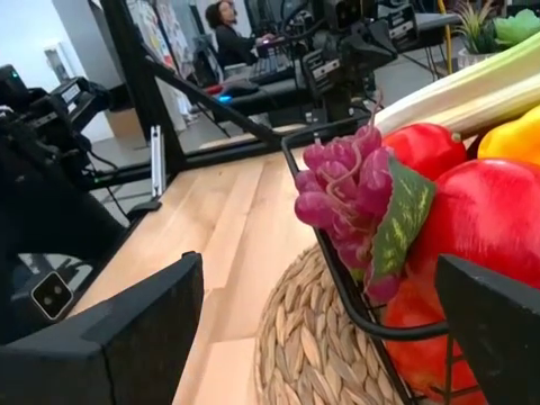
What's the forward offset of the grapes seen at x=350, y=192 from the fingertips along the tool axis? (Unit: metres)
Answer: 0.073 m.
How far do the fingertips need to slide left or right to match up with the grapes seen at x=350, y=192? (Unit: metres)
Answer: Right 0.018 m.
